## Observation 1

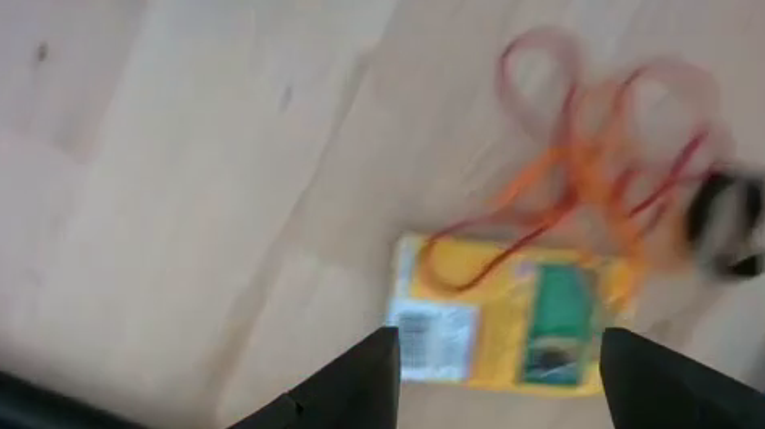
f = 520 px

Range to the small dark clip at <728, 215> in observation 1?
Depth: 245 millimetres.
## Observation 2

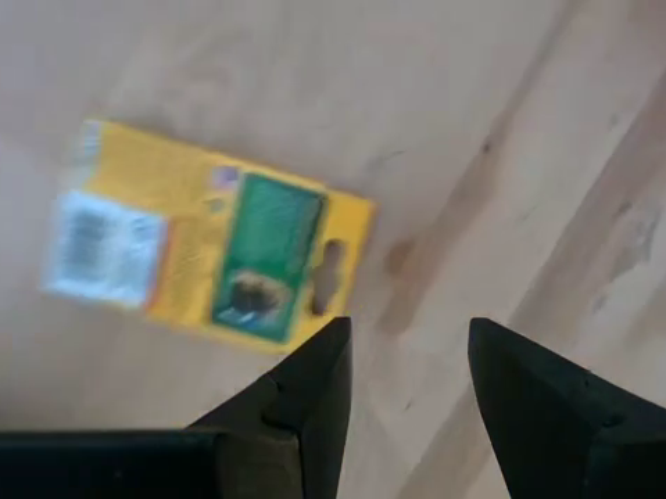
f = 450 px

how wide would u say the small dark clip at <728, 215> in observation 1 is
Somewhere near 39 millimetres.
